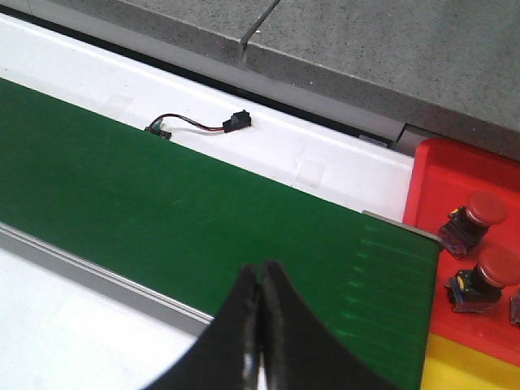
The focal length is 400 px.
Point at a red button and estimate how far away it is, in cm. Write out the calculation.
Location: (486, 207)
Opposite edges: (466, 208), (506, 208)
Size in pixels = 506 - 466 = 40 px
Actual size ~ 3.7 cm
Depth = focal length * actual size / size in pixels = 400 * 3.7 / 40 = 37.0 cm
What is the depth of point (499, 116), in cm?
45.4
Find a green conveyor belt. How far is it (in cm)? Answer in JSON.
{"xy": [150, 209], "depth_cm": 36.9}
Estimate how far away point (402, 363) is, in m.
0.307
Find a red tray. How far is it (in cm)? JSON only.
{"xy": [450, 168], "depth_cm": 51.4}
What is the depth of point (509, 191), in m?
0.506
